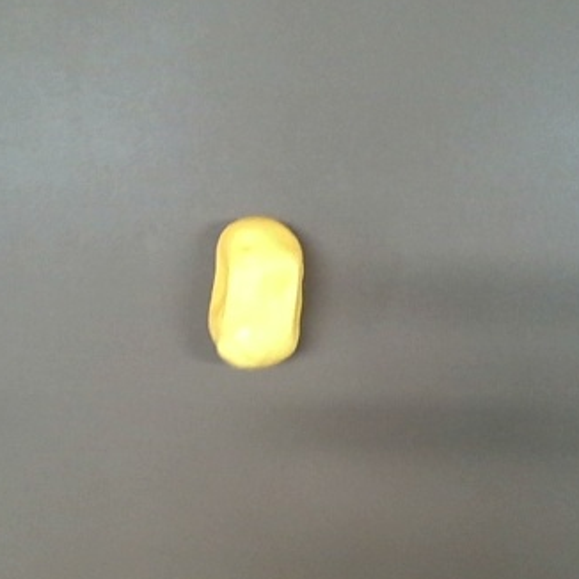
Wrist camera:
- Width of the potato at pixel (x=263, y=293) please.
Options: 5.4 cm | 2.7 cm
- 5.4 cm
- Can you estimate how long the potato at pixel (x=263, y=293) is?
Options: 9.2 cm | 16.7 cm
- 9.2 cm
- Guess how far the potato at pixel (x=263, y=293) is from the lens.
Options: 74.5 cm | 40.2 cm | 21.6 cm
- 40.2 cm
